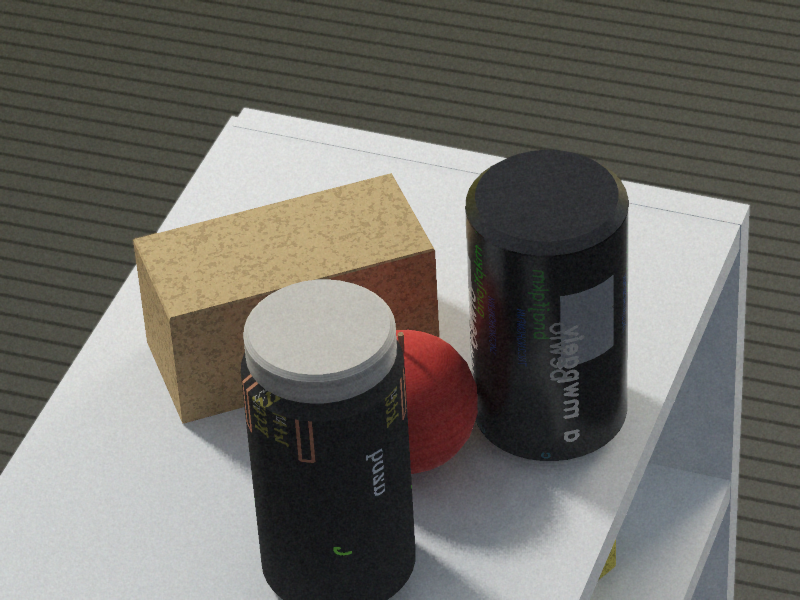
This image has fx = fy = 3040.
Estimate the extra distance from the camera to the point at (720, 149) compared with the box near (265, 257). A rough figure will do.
about 1.9 m
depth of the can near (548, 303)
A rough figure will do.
about 1.2 m
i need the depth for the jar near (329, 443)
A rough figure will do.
about 1.2 m
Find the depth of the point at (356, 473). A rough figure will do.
about 1.2 m
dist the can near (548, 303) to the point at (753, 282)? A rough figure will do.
about 1.8 m
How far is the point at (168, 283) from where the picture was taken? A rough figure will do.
about 1.3 m
